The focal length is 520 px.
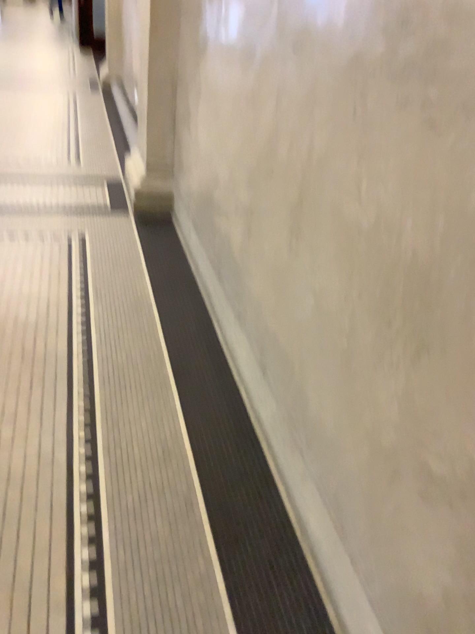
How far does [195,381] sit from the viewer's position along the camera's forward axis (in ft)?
7.29

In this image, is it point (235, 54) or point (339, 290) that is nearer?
point (339, 290)

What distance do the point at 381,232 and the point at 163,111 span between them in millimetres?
2738

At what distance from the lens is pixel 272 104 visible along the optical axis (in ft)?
5.61

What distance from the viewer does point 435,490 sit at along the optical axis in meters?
0.98

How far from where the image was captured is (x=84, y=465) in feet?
5.81

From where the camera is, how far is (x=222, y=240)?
92.9 inches

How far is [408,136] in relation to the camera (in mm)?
1017

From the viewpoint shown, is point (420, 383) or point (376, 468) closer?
point (420, 383)

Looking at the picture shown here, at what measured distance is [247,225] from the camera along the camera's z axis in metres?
2.01

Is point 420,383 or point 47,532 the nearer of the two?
point 420,383

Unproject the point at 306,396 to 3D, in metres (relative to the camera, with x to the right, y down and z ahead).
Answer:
(0.20, 0.24, 1.54)

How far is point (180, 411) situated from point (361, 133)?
128cm

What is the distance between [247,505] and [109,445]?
53cm

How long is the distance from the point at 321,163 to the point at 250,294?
73cm

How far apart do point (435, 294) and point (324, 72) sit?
72 cm

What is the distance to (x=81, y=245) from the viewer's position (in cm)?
322

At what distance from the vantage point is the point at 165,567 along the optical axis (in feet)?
4.93

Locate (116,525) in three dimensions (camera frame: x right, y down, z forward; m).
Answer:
(-0.37, 0.64, 1.60)

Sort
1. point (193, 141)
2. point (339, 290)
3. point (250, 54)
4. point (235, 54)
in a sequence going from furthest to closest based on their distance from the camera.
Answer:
point (193, 141) > point (235, 54) > point (250, 54) > point (339, 290)

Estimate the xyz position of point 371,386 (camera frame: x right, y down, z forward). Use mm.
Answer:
(300, 161, 1188)

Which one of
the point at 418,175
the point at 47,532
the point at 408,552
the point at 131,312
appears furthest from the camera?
the point at 131,312

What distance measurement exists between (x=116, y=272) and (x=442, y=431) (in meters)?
2.32
